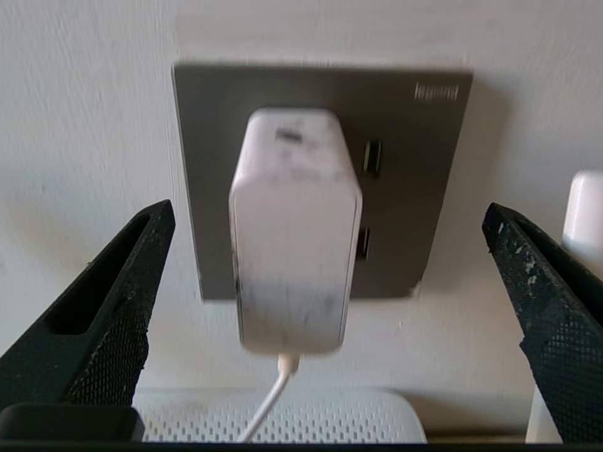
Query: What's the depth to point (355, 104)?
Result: Roughly 125 millimetres.
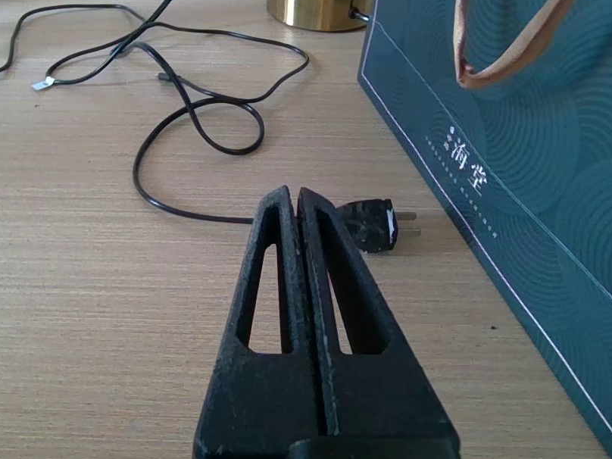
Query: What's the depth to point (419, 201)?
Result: Roughly 330 millimetres.
